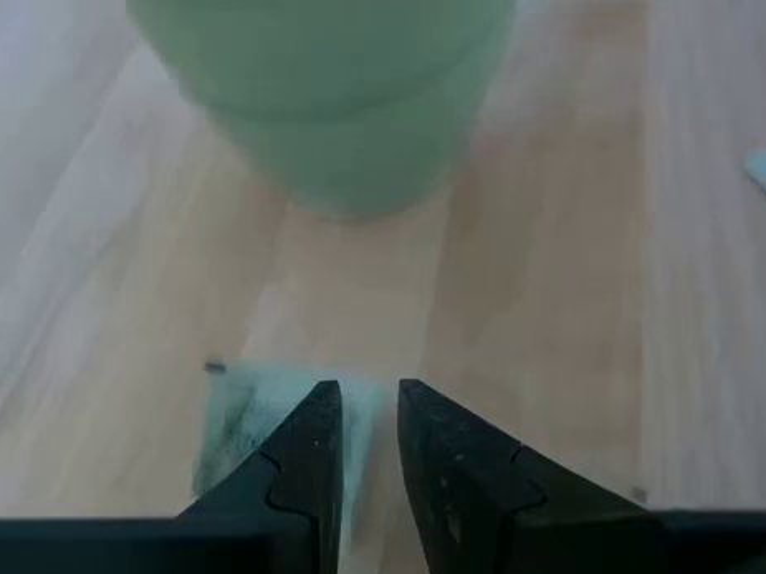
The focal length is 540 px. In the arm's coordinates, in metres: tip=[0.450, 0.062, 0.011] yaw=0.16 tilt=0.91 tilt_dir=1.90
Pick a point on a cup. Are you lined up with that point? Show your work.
Cup: at (336, 100)
Going straight down, the gripper lands at: (375, 424)
Error right in the image ≈ 0.002 m
Error up in the image ≈ 0.046 m
Image right, in the arm's axes = (cos(yaw), sin(yaw)) = (cos(0.16), sin(0.16)) = (0.987, 0.159)
Image up, in the arm's axes = (-sin(yaw), cos(yaw)) = (-0.159, 0.987)
Move = error right · image right + error up · image up = 0.002 · (0.987, 0.159) + 0.046 · (-0.159, 0.987) = (-0.005, 0.046) m
Target = tip + move = (0.450, 0.062) + (-0.005, 0.046) = (0.445, 0.108) m
Distance to move = √((-0.005)² + 0.046²) = 0.046 m
Lined up (within 0.02 m)? 0.046 ≥ 0.02, so no
